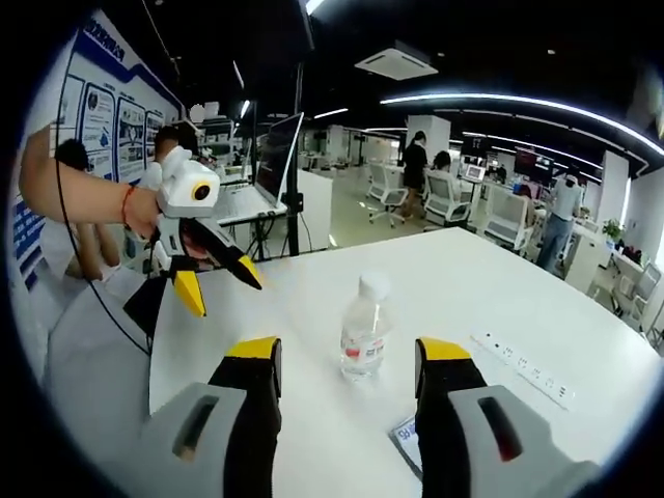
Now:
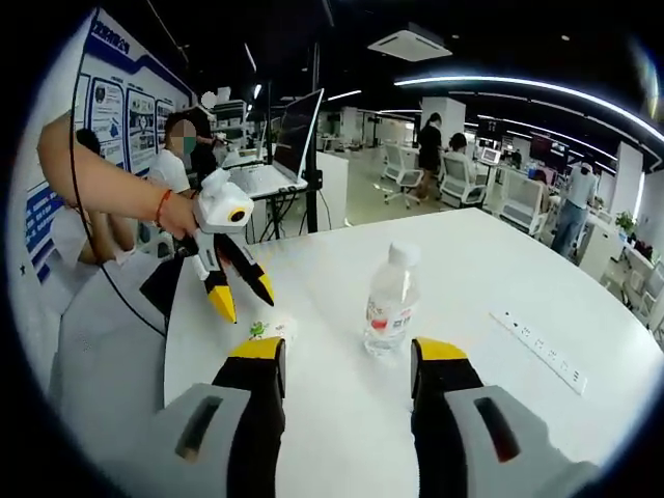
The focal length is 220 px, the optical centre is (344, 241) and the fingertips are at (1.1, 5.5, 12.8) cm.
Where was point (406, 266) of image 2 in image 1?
[375, 299]
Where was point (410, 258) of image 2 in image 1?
[379, 292]
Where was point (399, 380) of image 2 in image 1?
[376, 406]
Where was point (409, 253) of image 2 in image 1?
[377, 288]
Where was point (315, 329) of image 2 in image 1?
[296, 352]
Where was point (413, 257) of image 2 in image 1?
[382, 291]
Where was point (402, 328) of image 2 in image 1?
[375, 356]
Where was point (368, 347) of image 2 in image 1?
[345, 372]
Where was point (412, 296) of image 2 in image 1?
[383, 326]
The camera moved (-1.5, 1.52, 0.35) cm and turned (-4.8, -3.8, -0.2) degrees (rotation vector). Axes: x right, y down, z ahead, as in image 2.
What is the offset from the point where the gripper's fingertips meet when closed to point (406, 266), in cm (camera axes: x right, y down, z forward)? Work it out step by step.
Match in image 1: (375, 299)
Lens distortion: small
With the camera's turn undone = (375, 299) rotated by (4.8, 3.8, 0.2) degrees = (389, 280)
Parallax in x = 389 - 406 = -17 px
Pixels from centre = 389 - 344 = 45 px
Depth = (focal length * move right - pixels from centre * move ahead) / parallax = (220 * (-1.5) - 45 * 0.35) / (-17) = (-330 - 15.75) / (-17) = -345.75 / (-17) = 20.3 cm
Right of the camera ≈ 6.0 cm
Down from the camera ≈ 2.4 cm
Offset = (right, down, depth) - fingertips = (6.0, 2.4, 20.3) - (1.1, 5.5, 12.8) = (4.9, -3.1, 7.5) cm
Is that point where the fingertips would close? no
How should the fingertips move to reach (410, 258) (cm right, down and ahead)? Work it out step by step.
Match in image 1: (379, 292)
Lens distortion: small
With the camera's turn undone = (379, 292) rotated by (4.8, 3.8, 0.2) degrees = (393, 274)
Parallax in x = 393 - 410 = -17 px
Pixels from centre = 393 - 344 = 49 px
Depth = (focal length * move right - pixels from centre * move ahead) / parallax = (220 * (-1.5) - 49 * 0.35) / (-17) = (-330 - 17.15) / (-17) = -347.15 / (-17) = 20.4 cm
Right of the camera ≈ 6.4 cm
Down from the camera ≈ 1.7 cm
Offset = (right, down, depth) - fingertips = (6.4, 1.7, 20.4) - (1.1, 5.5, 12.8) = (5.3, -3.8, 7.6) cm
Is that point where the fingertips would close? no
